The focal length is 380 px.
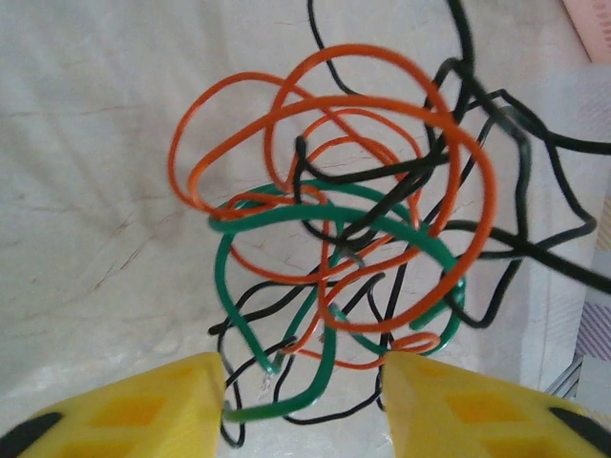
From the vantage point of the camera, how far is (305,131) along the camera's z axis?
0.145 m

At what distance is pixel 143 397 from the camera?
72 millimetres

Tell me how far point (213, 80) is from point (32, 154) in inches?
2.15

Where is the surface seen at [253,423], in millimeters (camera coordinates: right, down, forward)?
(-19, 79, 152)

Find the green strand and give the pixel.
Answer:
(287, 212)

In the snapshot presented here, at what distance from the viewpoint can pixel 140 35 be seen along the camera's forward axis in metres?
0.102

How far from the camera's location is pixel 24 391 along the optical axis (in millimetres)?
97

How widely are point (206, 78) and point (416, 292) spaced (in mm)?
167

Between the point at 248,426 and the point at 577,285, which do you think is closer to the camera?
the point at 248,426

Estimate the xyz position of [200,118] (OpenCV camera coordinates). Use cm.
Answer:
(-3.1, -3.5, 11.7)

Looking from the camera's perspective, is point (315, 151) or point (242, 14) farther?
point (315, 151)

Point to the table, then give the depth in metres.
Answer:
[86, 191], 0.099 metres

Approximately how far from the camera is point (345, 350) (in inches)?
7.28

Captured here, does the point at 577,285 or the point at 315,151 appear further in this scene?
the point at 577,285

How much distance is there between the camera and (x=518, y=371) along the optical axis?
1.271 feet

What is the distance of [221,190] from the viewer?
126 mm

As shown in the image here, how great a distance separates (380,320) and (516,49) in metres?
0.214

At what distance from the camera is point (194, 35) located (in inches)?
4.38

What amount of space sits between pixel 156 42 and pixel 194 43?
1.2 centimetres
